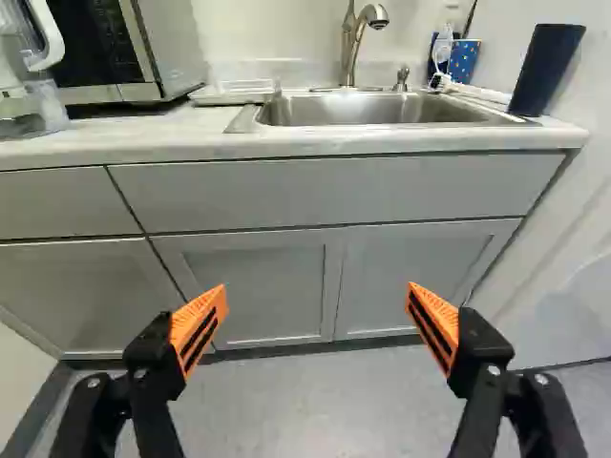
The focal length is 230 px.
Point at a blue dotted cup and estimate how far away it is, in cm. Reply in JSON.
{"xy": [465, 50], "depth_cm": 69.0}
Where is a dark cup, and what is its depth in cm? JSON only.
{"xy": [555, 42], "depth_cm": 41.6}
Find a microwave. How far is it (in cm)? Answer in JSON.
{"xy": [132, 50], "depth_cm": 44.7}
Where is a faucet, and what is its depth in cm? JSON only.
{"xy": [374, 14], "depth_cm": 53.7}
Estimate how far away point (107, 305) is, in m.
0.637
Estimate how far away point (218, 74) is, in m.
0.803
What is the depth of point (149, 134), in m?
0.420
